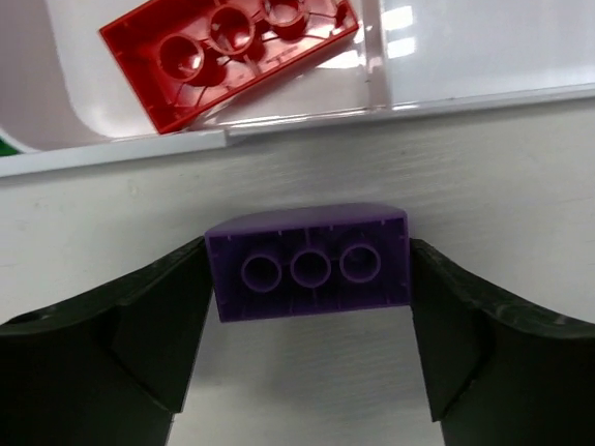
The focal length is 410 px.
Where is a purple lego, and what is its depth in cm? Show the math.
Pixel: (307, 262)
Edge pixels: (212, 271), (408, 250)
Span in the image = √((408 − 212)² + (271 − 250)²) = 197 px
True span ≈ 6.1 cm
Distance from the camera = focal length × true span ÷ span in the image = 410 × 6.1 ÷ 197 = 12.7 cm
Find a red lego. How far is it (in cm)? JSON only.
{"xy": [233, 32], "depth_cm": 11.7}
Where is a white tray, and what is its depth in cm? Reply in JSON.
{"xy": [310, 92], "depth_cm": 13.5}
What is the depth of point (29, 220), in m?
0.15
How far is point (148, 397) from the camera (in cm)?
9.5
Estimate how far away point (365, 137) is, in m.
0.14
